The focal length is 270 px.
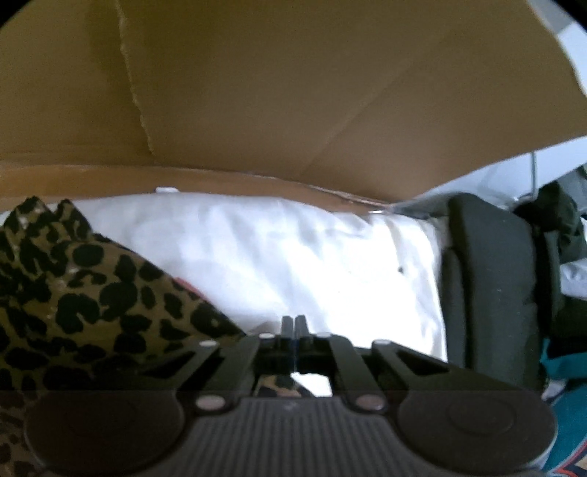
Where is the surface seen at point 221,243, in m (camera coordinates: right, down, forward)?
(-0.047, -0.003, 0.183)

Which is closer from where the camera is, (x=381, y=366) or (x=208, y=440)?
(x=208, y=440)

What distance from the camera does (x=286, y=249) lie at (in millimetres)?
193

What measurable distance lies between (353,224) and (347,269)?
37 mm

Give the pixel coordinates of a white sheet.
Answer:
(294, 264)

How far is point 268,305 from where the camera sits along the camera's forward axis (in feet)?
0.588

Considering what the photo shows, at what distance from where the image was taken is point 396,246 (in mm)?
215

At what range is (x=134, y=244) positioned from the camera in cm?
16.3

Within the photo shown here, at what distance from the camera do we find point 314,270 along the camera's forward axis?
0.635 ft

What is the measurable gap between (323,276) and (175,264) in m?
0.103

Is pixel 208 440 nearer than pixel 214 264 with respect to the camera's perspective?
Yes

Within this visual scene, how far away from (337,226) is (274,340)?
0.120 metres

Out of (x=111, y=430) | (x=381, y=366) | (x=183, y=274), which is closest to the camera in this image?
(x=111, y=430)

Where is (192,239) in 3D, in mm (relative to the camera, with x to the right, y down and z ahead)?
(-67, -6, 177)

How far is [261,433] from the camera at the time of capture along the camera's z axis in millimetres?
46

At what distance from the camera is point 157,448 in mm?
38

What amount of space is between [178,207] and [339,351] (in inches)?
5.74

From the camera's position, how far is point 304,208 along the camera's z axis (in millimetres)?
202
